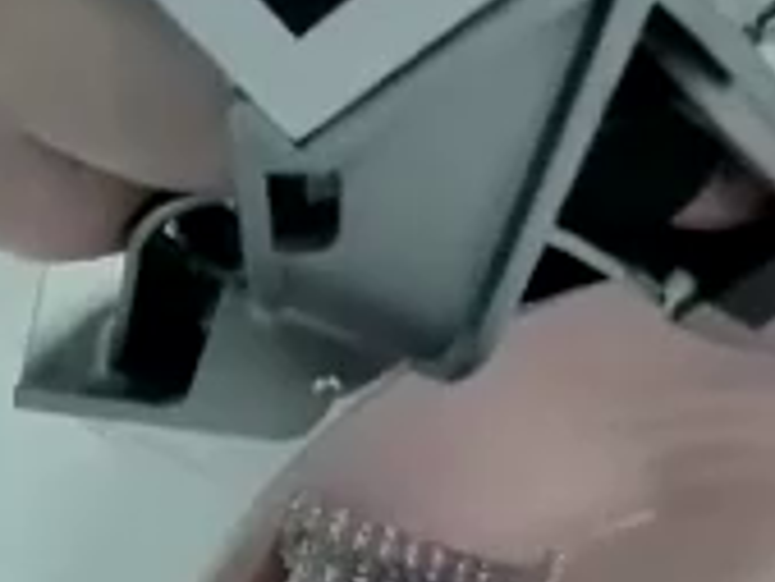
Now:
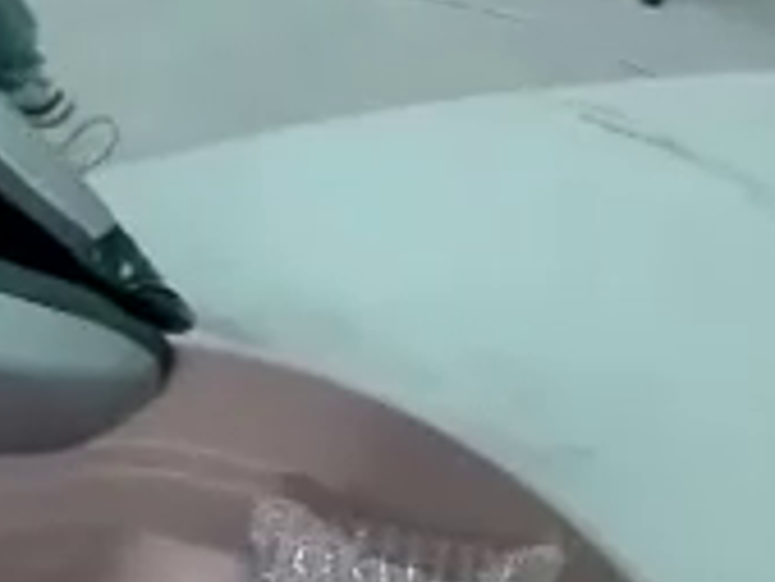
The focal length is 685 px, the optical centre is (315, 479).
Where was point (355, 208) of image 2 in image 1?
out of view
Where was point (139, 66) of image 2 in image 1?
hidden
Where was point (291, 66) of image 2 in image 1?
hidden
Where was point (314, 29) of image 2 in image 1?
hidden
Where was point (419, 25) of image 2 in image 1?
hidden
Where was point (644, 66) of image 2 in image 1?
out of view
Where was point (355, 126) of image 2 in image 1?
out of view
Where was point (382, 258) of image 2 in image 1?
out of view
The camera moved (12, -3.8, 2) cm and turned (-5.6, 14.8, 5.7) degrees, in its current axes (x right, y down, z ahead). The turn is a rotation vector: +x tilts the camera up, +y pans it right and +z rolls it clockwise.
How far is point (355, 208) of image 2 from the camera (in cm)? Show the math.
In image 1: out of view, so can't triangulate
Depth ~ 18.3 cm
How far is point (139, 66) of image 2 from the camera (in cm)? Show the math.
In image 1: hidden, so can't triangulate
Depth ~ 137.9 cm
